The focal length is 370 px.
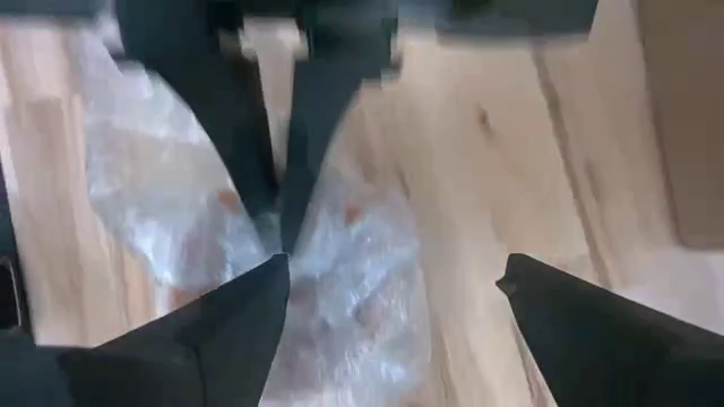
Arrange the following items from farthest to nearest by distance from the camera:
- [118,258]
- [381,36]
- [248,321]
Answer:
[118,258] → [381,36] → [248,321]

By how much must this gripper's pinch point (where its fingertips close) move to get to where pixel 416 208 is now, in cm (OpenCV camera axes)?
(2.8, -1.6, 14.7)

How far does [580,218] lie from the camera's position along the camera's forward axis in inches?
10.63

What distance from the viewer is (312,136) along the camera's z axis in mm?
140

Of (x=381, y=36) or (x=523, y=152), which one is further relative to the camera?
(x=523, y=152)

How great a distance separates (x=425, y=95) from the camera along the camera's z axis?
0.873ft

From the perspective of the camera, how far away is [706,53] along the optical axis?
23.8 cm

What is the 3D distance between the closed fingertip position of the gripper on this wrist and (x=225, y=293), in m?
0.050

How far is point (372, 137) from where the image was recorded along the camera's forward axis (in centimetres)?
25.8

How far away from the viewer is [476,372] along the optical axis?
0.248 m

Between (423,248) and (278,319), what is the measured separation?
0.171 metres

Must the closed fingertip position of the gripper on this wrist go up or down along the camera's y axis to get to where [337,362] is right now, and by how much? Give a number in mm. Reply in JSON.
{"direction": "down", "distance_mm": 80}

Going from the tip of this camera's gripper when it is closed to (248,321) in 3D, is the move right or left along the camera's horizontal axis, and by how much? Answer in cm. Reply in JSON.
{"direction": "left", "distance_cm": 3.4}

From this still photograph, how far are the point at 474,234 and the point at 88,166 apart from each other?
0.258 metres

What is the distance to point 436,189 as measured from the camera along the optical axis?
10.20 inches

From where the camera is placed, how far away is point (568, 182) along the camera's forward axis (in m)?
0.272

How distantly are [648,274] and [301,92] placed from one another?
0.954 feet

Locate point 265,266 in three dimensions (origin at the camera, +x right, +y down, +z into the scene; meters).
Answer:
(-0.025, 0.016, 0.096)

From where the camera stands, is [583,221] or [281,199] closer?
[281,199]

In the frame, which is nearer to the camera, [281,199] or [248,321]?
[248,321]

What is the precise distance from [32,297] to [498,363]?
298 millimetres

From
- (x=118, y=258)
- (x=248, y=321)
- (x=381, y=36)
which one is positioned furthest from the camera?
(x=118, y=258)

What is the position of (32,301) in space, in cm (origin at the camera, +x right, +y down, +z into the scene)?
(-19.7, 5.8, 21.8)

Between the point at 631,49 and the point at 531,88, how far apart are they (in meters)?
0.095

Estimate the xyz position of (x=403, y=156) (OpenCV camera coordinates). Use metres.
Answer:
(0.029, -0.034, 0.259)

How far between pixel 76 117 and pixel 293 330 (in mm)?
195

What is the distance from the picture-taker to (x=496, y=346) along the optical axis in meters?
0.252
